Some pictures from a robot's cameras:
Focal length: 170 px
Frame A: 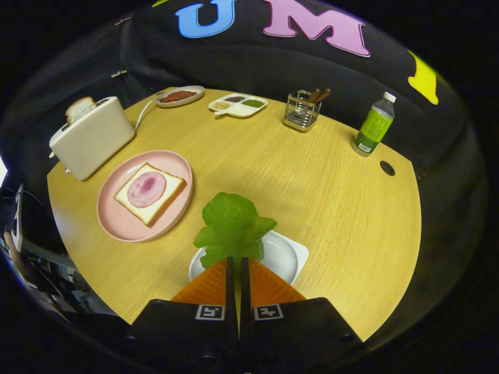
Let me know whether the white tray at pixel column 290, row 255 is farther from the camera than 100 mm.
yes
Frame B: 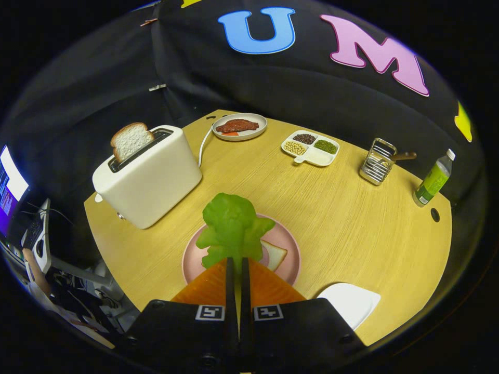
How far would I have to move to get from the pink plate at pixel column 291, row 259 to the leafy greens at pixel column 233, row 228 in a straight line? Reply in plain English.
Roughly 161 mm in a straight line.
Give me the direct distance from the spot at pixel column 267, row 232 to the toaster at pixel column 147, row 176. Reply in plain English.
Approximately 253 mm.
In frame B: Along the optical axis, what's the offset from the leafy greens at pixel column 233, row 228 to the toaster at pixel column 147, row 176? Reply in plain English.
122 mm more distance.
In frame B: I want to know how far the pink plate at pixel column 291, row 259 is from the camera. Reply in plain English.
Approximately 255 mm.
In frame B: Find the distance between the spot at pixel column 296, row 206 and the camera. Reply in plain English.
It's roughly 350 mm from the lens.
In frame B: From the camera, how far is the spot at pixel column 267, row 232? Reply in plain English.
294 mm or so.
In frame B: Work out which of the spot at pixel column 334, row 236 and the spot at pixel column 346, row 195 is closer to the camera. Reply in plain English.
Pretty sure it's the spot at pixel column 334, row 236.
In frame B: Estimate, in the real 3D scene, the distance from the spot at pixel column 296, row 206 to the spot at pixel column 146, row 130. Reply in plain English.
About 367 mm, straight-line.
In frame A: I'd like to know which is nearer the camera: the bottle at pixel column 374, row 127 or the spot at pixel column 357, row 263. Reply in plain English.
Should be the spot at pixel column 357, row 263.
